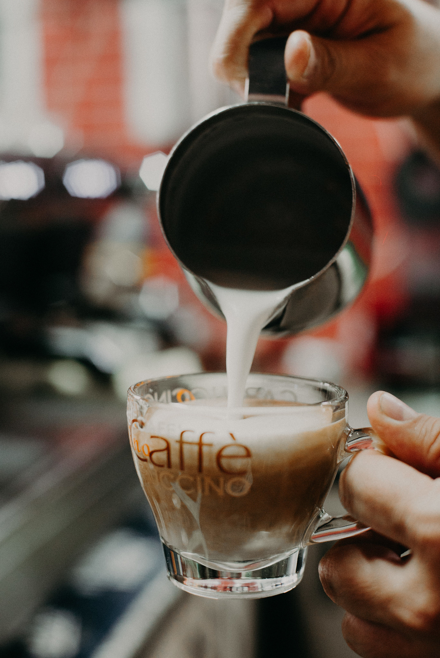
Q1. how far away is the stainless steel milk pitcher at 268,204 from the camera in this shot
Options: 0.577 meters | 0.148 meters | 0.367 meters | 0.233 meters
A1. 0.367 meters

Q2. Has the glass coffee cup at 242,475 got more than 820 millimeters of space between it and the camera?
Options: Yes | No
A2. No

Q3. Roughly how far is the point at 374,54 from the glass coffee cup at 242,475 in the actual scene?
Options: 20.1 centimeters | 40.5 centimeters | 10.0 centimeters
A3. 20.1 centimeters

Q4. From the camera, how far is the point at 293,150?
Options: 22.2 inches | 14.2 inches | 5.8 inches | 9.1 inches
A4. 14.2 inches

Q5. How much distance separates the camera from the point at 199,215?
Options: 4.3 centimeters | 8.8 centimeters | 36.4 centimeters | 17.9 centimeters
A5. 36.4 centimeters

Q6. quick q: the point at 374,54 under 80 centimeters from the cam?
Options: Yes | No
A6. Yes

